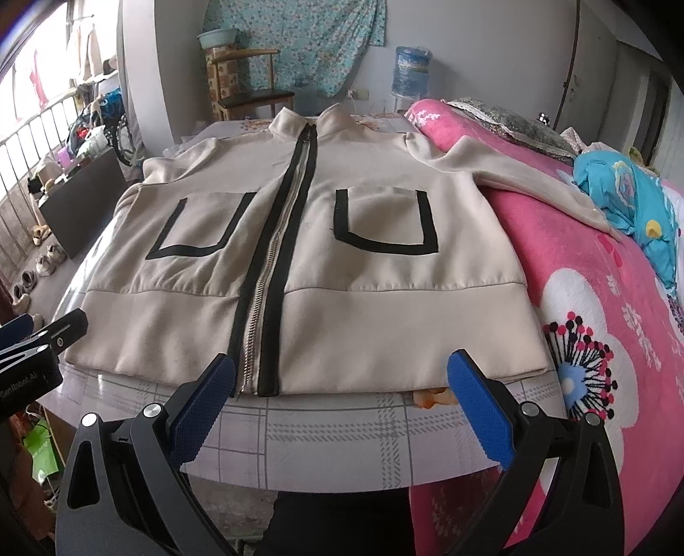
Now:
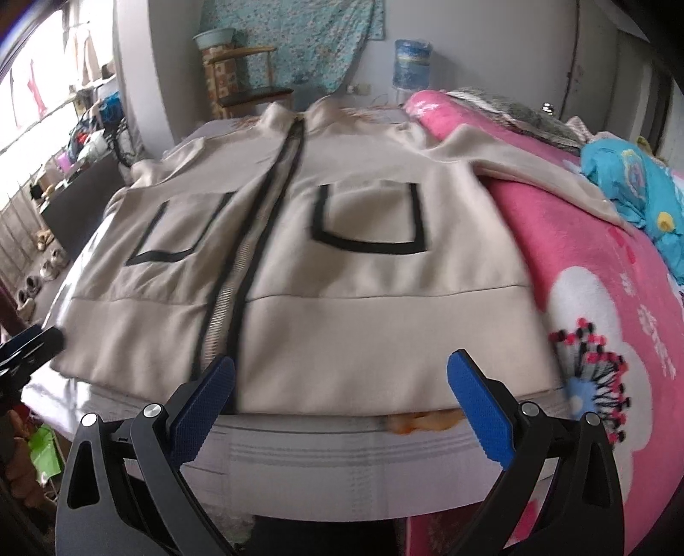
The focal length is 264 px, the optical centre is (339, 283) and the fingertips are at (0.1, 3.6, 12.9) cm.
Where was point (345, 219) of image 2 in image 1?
[364, 223]
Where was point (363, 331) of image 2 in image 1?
[388, 319]
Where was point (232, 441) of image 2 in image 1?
[271, 421]
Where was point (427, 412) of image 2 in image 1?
[445, 388]
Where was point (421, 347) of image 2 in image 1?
[437, 332]
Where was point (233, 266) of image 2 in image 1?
[264, 261]
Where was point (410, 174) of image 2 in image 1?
[418, 182]
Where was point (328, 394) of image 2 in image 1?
[360, 374]
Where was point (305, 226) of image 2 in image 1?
[329, 227]
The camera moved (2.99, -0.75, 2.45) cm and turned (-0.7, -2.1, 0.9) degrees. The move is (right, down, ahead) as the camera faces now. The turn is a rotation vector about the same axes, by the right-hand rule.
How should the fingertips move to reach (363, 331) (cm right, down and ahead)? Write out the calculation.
In image 1: (388, 319)
Lens distortion: small
With the camera's turn undone = (388, 319) rotated by (0.7, 2.1, -0.9) degrees = (399, 315)
Shift in x = 399 - 363 = 36 px
Pixels from centre = 399 - 339 = 60 px
Depth = (focal length * move right - pixels from centre * move ahead) / shift = (264 * 2.99 - 60 * 2.45) / 36 = (789.36 - 147) / 36 = 642.36 / 36 = 17.8 cm
Right of the camera = (x - centre x) * depth / focal length = (363 - 339) * 17.8 / 264 = 1.6 cm
Down from the camera = (y - centre y) * depth / focal length = (331 - 283) * 17.8 / 264 = 3.2 cm
From the fingertips = (right, down, depth) - fingertips = (1.6, 3.2, 17.8) - (0.1, 3.6, 12.9) = (1.5, -0.4, 4.9) cm
Between the fingers? no
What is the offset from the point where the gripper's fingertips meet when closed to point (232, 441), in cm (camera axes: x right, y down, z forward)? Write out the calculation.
In image 1: (271, 421)
Lens distortion: too large to triangulate
Depth ~ 13.9 cm
Right of the camera ~ -7.0 cm
Down from the camera ~ 10.3 cm
From the fingertips = (right, down, depth) - fingertips = (-7.0, 10.3, 13.9) - (0.1, 3.6, 12.9) = (-7.1, 6.7, 1.0) cm
Between the fingers? no
